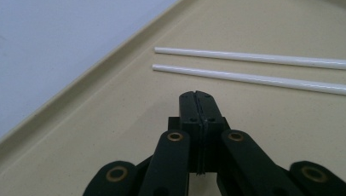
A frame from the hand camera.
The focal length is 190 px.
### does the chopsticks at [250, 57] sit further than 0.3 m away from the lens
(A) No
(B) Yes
A

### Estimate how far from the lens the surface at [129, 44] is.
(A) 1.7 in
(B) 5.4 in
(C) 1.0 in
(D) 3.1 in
B

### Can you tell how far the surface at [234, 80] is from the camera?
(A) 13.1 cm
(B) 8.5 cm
A

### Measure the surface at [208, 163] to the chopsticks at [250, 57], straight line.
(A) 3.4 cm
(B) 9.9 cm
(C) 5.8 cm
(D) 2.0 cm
B

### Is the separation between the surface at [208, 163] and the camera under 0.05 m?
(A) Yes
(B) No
B

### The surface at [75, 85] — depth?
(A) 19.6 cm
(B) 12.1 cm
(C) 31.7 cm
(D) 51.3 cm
B

